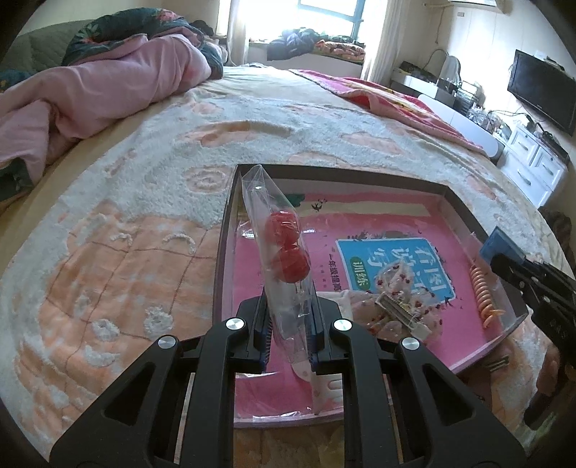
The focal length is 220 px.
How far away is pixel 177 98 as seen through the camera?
49.7cm

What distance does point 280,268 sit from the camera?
9.3cm

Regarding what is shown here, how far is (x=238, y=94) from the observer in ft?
1.861

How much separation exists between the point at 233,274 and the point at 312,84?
1010 millimetres

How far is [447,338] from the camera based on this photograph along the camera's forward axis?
0.463ft

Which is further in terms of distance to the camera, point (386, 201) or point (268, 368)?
point (386, 201)

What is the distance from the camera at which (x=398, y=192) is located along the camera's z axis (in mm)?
265

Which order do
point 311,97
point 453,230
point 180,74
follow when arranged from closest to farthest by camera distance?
1. point 453,230
2. point 180,74
3. point 311,97

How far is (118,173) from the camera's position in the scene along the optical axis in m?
0.242

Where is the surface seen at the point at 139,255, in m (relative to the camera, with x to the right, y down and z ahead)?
(-0.134, 0.024, 0.168)

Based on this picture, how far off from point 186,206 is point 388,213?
235 millimetres

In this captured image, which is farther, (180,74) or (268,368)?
(180,74)

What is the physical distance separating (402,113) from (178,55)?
0.739 metres

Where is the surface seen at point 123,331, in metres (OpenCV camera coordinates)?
(-0.121, 0.075, 0.118)

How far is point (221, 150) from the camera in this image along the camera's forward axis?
0.316 metres

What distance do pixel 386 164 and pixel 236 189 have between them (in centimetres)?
27.8

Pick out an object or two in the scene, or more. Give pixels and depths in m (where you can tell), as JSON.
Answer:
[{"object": "tray", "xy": [334, 172], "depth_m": 0.244}, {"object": "clear bag", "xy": [284, 252]}, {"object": "shallow box", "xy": [360, 179], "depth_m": 0.252}, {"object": "bed", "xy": [143, 215], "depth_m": 0.201}]

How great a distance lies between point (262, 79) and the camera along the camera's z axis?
82.6 centimetres
